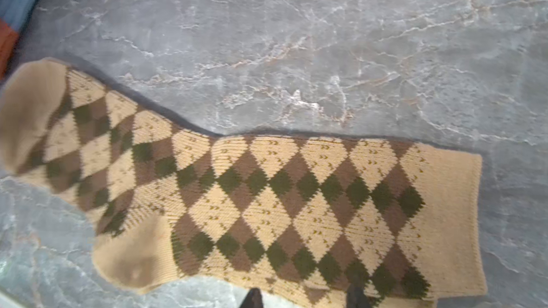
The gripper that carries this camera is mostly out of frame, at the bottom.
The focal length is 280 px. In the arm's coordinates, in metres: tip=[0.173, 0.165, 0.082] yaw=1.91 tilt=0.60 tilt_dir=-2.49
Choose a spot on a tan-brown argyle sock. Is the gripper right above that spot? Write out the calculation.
Tan-brown argyle sock: pixel (298, 218)
Going straight down, the gripper lands at: (327, 255)
Offset right in the image ≈ -0.017 m
Offset up in the image ≈ 0.019 m
Image right, in the arm's axes = (cos(yaw), sin(yaw)) = (cos(1.91), sin(1.91)) = (-0.333, 0.943)
Image up, in the arm's axes = (-sin(yaw), cos(yaw)) = (-0.943, -0.333)
Move = offset right × image right + offset up × image up = -0.017 × (-0.333, 0.943) + 0.019 × (-0.943, -0.333) = (-0.012, -0.022) m
Target = tip + move = (0.173, 0.165) + (-0.012, -0.022) = (0.161, 0.143) m
Length of the move = √((-0.012)² + (-0.022)²) = 0.025 m
Lined up (within 0.02 m)? 0.025 ≥ 0.02, so no
